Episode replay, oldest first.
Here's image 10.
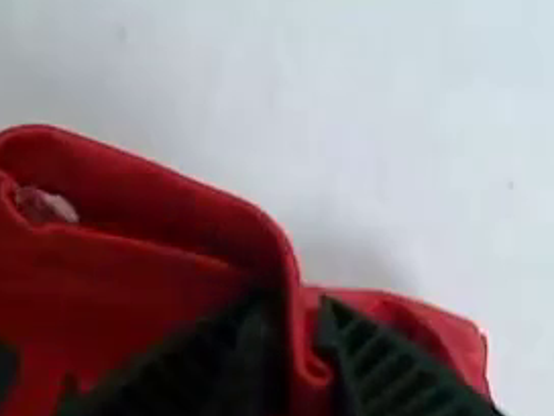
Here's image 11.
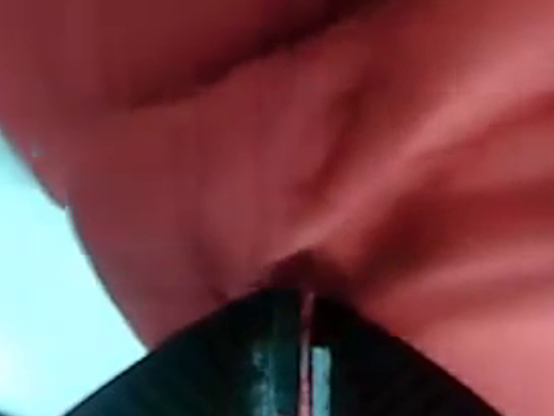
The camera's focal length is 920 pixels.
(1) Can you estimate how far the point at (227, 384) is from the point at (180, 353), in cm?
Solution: 0.8cm
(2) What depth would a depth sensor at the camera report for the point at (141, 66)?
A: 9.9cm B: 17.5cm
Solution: A
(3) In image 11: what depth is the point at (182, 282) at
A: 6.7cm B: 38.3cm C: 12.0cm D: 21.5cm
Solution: C
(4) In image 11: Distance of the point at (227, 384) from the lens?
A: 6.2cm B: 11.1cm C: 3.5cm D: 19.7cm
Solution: B
